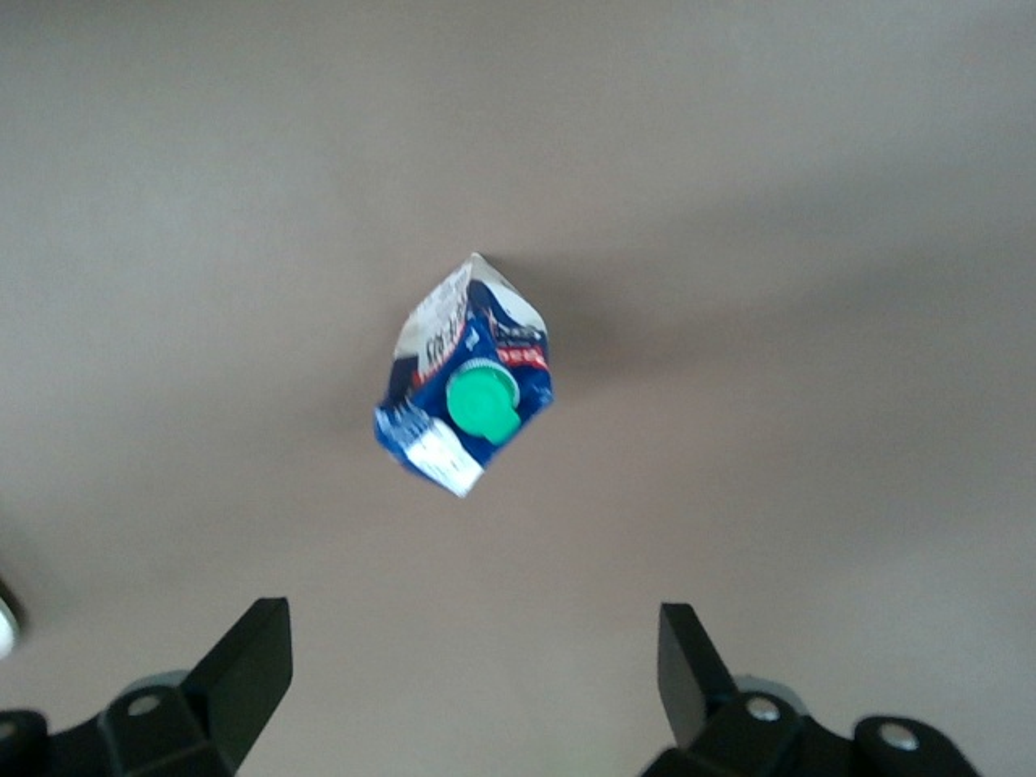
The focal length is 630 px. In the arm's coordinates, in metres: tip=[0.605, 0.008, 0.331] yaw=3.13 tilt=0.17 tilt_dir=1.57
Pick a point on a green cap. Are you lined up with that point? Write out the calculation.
Green cap: at (479, 389)
Going straight down, the gripper lands at: (494, 434)
Gap right in the image ~ -0.006 m
Gap up in the image ~ 0.023 m
Image right, in the arm's axes = (cos(yaw), sin(yaw)) = (cos(3.13), sin(3.13)) = (-1.000, 0.012)
Image up, in the arm's axes = (-sin(yaw), cos(yaw)) = (-0.012, -1.000)
Move = gap right * image right + gap up * image up = -0.006 * (-1.000, 0.012) + 0.023 * (-0.012, -1.000) = (0.006, -0.023) m
New position = tip + move = (0.605, 0.008) + (0.006, -0.023) = (0.611, -0.015) m
Length of the move = sqrt(0.006**2 + (-0.023)**2) = 0.024 m
Lined up (within 0.02 m)? 0.024 >= 0.02, so no
